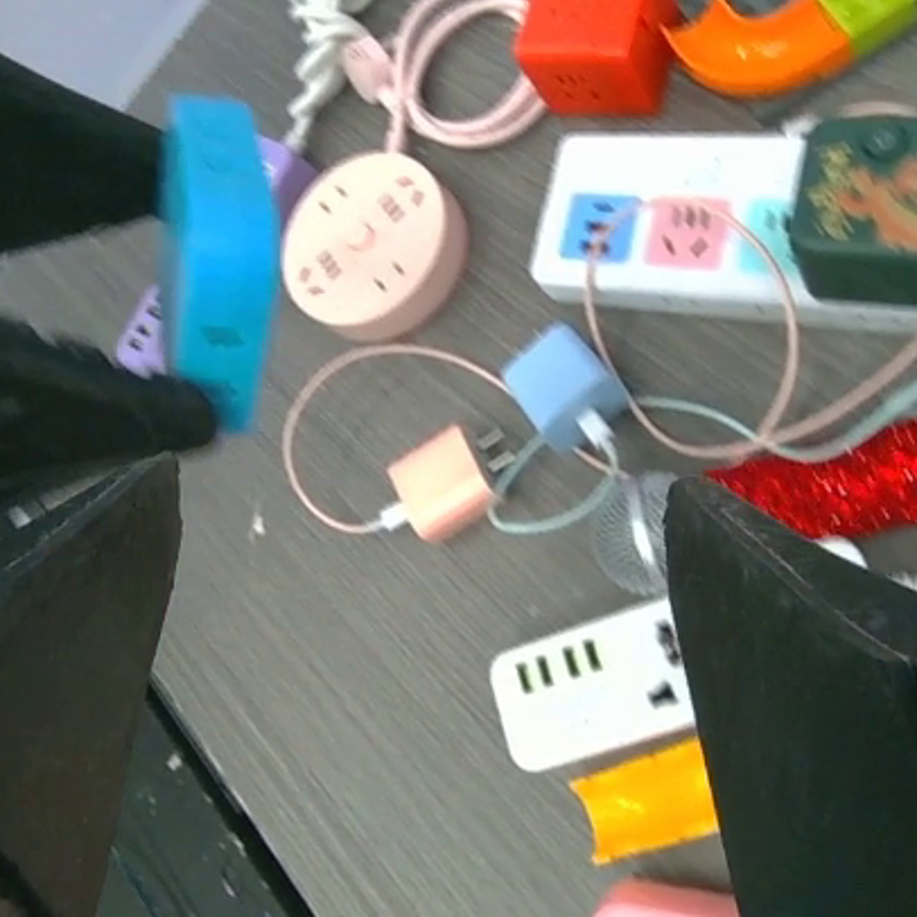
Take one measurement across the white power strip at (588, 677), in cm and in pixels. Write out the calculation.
True size ≈ 5.1 cm
Edges: (574, 628), (611, 754)
Apparent size = sqrt((611 - 574)^2 + (754 - 628)^2) = 131 px
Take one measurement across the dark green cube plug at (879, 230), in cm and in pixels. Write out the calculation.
True size ≈ 7.0 cm
Edges: (877, 304), (884, 119)
Apparent size = sqrt((884 - 877)^2 + (304 - 119)^2) = 185 px
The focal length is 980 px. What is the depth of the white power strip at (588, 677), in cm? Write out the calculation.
Depth = focal length * true size / apparent size = 980 * 5.1 / 131 = 38.2 cm
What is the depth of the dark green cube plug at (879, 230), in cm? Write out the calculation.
Depth = focal length * true size / apparent size = 980 * 7.0 / 185 = 37.1 cm
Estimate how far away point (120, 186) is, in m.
0.225
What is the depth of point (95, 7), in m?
0.716
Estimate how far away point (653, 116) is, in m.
0.497
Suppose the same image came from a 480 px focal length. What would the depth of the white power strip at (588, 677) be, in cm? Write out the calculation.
Depth = focal length * true size / apparent size = 480 * 5.1 / 131 = 18.7 cm
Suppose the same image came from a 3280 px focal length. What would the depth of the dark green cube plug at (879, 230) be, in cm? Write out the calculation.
Depth = focal length * true size / apparent size = 3280 * 7.0 / 185 = 124.1 cm
